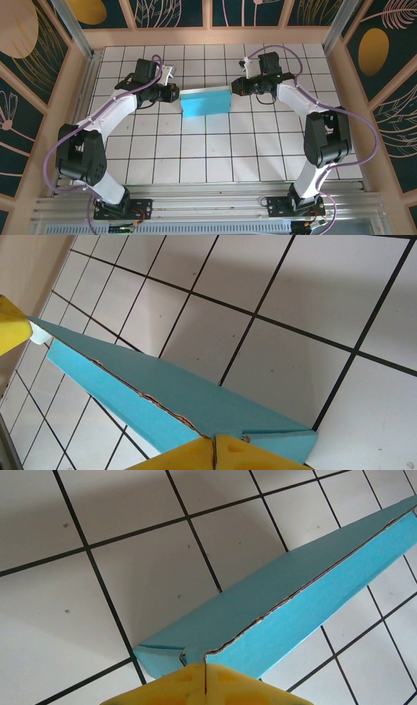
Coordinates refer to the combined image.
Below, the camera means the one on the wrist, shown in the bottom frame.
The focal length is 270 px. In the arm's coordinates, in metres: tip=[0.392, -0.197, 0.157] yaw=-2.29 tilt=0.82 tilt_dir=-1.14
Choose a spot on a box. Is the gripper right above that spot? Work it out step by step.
Box: pixel (312, 597)
Where the gripper would land: (139, 663)
Offset right in the image ≈ 0.066 m
Offset up in the image ≈ 0.035 m
Image right, in the arm's axes = (cos(yaw), sin(yaw)) = (cos(-2.29), sin(-2.29)) = (-0.659, -0.752)
Image up, in the arm's axes = (-sin(yaw), cos(yaw)) = (0.752, -0.659)
Move = offset right × image right + offset up × image up = 0.066 × (-0.659, -0.752) + 0.035 × (0.752, -0.659) = (-0.017, -0.073) m
Target = tip + move = (0.392, -0.197) + (-0.017, -0.073) = (0.375, -0.270) m
Length of the move = √((-0.017)² + (-0.073)²) = 0.075 m
Lined up (within 0.02 m)? 0.075 ≥ 0.02, so no
